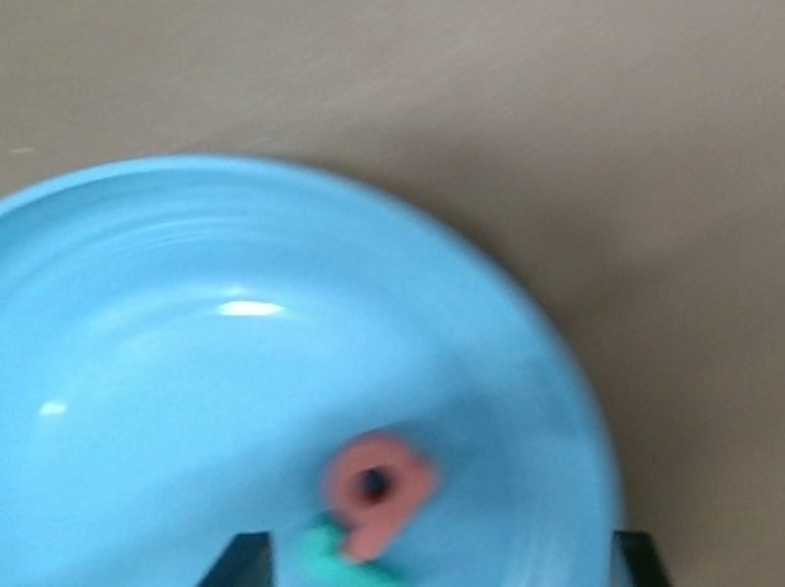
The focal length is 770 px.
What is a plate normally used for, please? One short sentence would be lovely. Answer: A plate is normally used for holding or serving food.
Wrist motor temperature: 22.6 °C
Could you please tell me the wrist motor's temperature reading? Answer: It's 22.6 °C.
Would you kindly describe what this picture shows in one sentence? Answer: A slightly blurry view from above shows part of a shiny blue plate on a brownish surface, with a small reddish piece with a hole in it and a teal piece on the plate, and dark gripper tips at the bottom edge.
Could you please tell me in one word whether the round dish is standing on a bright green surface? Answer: Brown.
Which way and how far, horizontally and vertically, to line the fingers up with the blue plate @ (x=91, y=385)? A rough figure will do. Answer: Move 10cm to the left and 3cm up to align with the blue plate @ (x=91, y=385).
